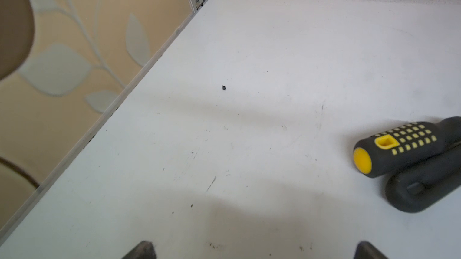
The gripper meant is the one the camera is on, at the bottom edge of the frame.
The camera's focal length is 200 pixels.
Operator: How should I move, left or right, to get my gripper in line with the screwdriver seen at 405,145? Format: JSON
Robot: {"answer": "right"}
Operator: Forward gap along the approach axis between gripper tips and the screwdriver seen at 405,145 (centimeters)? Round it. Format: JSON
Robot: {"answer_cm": 6}
